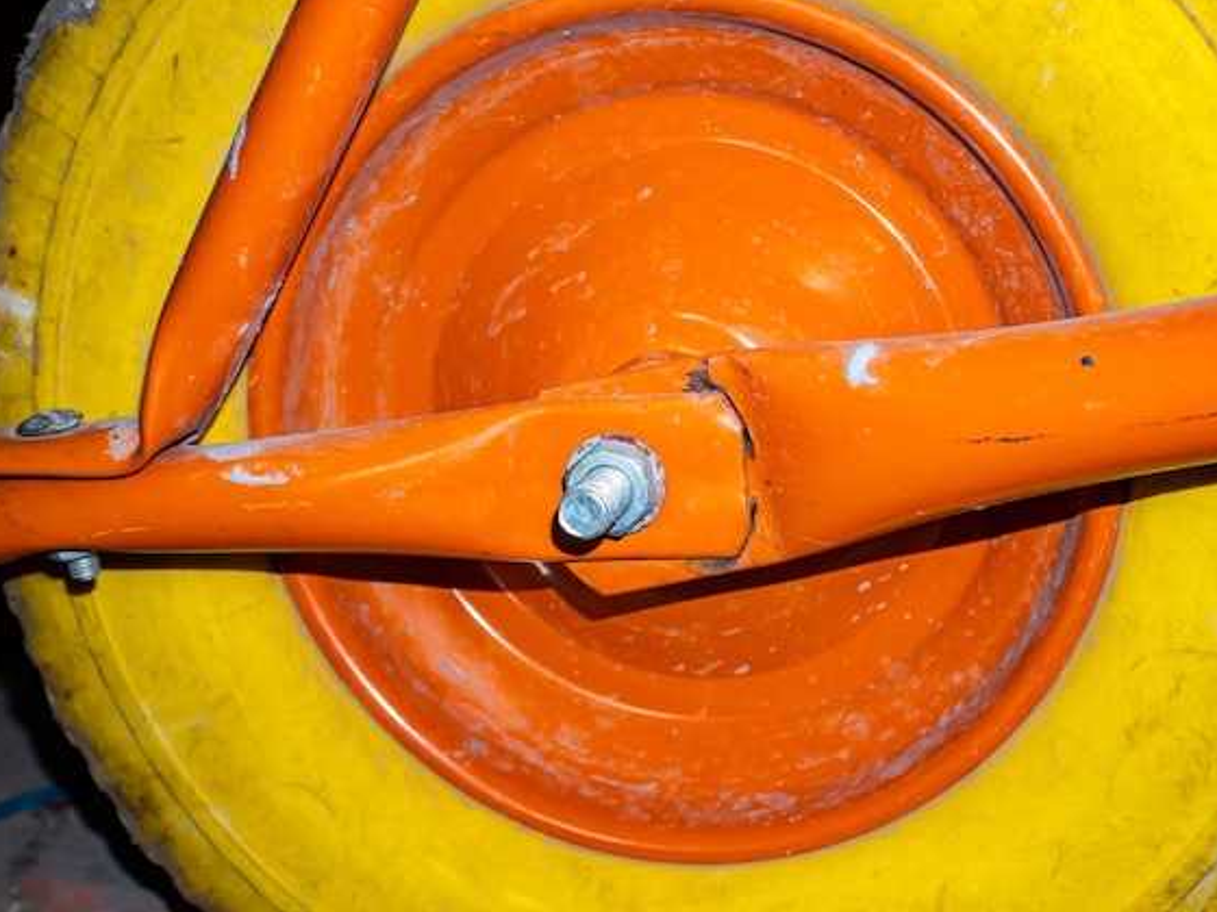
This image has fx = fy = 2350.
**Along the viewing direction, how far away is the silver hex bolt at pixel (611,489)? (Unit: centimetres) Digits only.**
55.0

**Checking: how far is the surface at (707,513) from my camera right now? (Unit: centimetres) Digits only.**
57.0

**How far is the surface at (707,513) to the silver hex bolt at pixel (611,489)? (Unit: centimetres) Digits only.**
3.1

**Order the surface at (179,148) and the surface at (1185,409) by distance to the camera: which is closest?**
surface at (1185,409)

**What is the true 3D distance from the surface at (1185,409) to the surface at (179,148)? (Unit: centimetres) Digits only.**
28.3

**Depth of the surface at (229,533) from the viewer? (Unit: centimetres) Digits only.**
60.3

